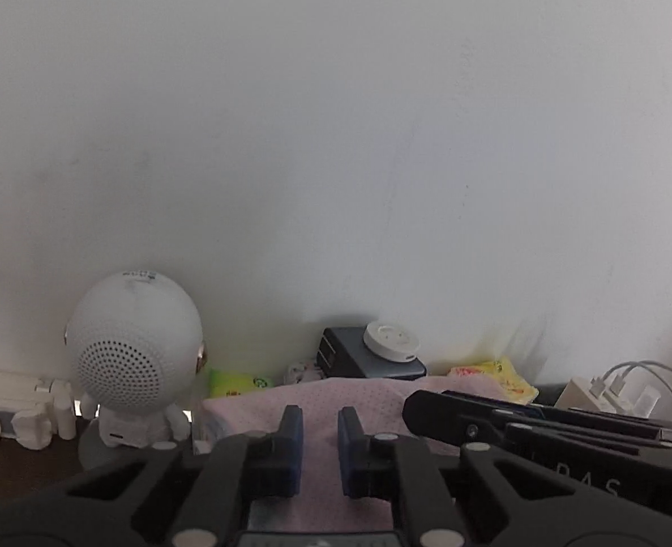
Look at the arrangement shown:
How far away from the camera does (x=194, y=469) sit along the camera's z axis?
0.269ft

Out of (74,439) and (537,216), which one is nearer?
(74,439)

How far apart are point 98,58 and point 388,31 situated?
0.527 ft

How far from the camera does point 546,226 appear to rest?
0.316m

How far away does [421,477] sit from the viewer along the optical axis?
78mm

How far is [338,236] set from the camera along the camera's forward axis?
0.265 m

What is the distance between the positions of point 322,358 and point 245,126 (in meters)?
0.160

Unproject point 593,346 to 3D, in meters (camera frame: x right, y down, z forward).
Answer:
(0.298, 0.076, 0.415)

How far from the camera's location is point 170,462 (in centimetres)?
7.9

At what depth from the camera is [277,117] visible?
0.727ft

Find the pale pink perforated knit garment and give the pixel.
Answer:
[320,407]

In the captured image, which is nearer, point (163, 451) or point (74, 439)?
point (163, 451)

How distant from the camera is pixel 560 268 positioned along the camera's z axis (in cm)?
34.2

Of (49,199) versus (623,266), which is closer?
(49,199)

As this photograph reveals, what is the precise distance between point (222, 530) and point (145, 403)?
0.516ft

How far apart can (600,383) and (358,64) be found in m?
0.330

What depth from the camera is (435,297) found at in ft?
1.020

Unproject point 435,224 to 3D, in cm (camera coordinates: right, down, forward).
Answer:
(6.8, -3.4, 28.3)
